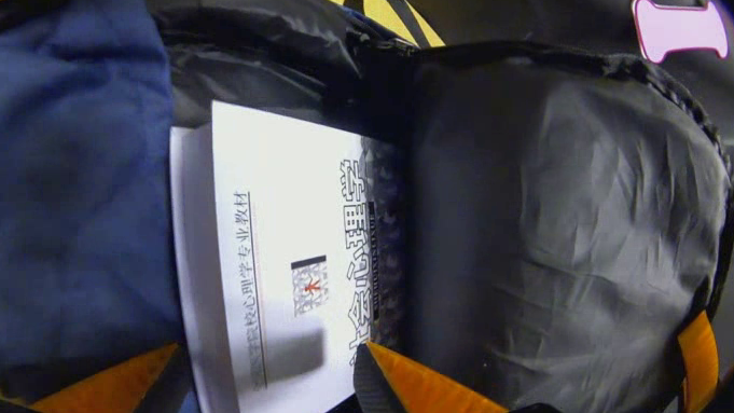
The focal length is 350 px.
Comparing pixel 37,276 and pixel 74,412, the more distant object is pixel 37,276.
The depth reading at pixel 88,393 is 6.4 centimetres.
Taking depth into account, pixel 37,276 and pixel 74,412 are 5.9 centimetres apart.
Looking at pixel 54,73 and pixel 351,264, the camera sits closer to pixel 54,73.
